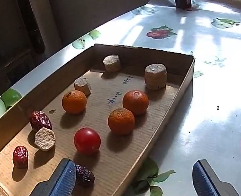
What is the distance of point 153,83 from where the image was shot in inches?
11.56

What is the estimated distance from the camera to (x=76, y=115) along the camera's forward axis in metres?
0.288

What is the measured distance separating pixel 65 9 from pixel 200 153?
2024 mm

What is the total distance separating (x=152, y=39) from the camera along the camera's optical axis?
17.89 inches

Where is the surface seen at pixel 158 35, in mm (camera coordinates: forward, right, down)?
(467, 89, -148)

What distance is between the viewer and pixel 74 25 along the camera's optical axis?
193.5cm

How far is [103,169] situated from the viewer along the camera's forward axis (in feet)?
0.689

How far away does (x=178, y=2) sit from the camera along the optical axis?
63.1 cm

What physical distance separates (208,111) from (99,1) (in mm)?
1624

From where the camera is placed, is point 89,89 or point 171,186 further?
point 89,89

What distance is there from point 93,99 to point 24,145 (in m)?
0.123

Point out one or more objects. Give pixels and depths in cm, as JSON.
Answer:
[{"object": "table", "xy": [203, 137], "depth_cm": 22.0}, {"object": "red tomato", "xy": [87, 141], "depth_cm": 21.4}, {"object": "dark date", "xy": [84, 174], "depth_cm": 19.0}, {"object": "shallow cardboard tray", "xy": [179, 90], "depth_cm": 24.1}]

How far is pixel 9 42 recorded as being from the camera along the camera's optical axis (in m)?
1.764

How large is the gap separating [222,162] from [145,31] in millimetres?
397

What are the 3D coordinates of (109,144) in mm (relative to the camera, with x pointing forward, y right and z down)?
(235, -13, 54)

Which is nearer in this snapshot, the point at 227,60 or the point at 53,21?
the point at 227,60

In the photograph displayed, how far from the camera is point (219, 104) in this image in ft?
0.840

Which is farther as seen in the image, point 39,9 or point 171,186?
point 39,9
